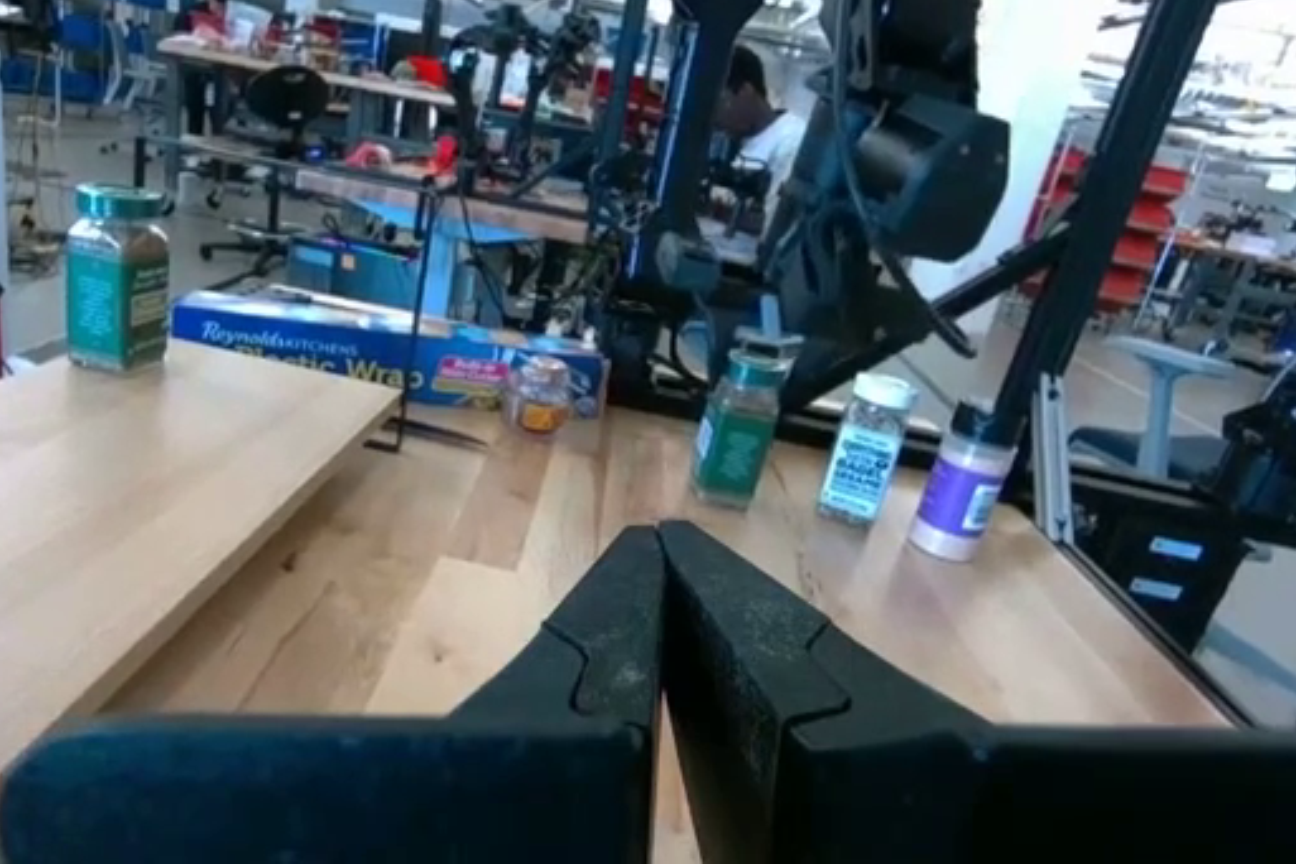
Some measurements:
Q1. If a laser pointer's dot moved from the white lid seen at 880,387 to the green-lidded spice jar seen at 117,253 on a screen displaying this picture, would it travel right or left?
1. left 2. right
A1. 1. left

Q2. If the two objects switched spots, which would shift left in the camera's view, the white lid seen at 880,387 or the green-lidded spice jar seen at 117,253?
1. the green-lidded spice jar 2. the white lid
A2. 2. the white lid

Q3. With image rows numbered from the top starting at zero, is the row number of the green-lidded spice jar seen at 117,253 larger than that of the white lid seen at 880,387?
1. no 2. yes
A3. 1. no

